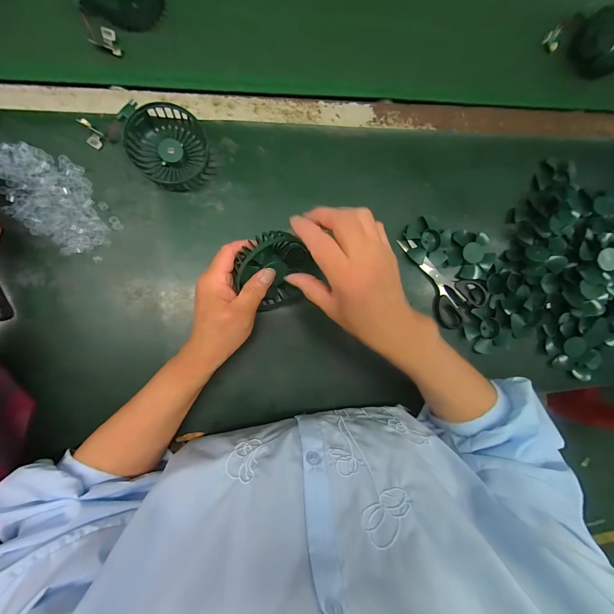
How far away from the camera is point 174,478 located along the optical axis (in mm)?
241

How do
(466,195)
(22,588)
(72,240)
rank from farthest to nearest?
(466,195) → (72,240) → (22,588)

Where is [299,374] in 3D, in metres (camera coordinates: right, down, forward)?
(-0.010, 0.094, 0.387)

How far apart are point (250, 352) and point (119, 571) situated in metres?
0.239

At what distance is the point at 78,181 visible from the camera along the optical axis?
0.327m

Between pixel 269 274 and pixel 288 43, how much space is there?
1.595 feet

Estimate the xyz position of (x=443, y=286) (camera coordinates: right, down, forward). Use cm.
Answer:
(19.7, -3.0, 40.1)

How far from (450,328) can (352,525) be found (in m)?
0.298

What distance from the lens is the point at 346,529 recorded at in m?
0.214

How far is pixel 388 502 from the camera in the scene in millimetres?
224

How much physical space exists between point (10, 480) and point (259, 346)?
0.273 metres

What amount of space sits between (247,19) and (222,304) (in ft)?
1.718

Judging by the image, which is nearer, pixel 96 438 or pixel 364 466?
pixel 364 466

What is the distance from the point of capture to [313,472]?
0.244 meters

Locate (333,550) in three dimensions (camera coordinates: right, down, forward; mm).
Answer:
(20, 178, 203)

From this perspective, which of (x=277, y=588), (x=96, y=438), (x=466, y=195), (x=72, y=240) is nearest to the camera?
(x=277, y=588)

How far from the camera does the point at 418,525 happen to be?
0.210 m

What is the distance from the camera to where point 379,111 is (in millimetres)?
390

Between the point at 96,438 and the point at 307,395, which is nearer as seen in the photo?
the point at 96,438

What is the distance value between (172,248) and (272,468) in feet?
0.910

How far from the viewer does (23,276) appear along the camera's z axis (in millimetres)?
330

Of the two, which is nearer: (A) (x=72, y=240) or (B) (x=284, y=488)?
(B) (x=284, y=488)

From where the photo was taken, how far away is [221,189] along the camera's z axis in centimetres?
35.5
